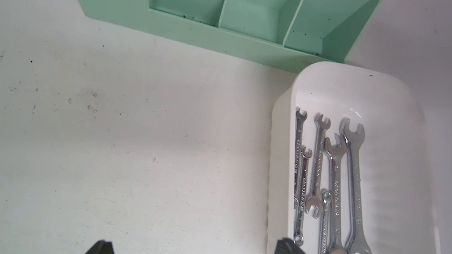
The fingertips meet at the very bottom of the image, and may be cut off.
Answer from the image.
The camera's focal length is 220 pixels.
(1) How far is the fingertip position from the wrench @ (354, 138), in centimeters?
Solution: 29.5 cm
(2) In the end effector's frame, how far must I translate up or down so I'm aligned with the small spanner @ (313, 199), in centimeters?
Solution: Down by 11.0 cm
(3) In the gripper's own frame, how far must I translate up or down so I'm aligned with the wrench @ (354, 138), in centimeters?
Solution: Down by 6.0 cm
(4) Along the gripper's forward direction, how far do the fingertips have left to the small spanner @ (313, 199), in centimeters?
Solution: 14.0 cm
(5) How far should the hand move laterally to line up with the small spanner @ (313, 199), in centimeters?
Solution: Right by 14.5 cm
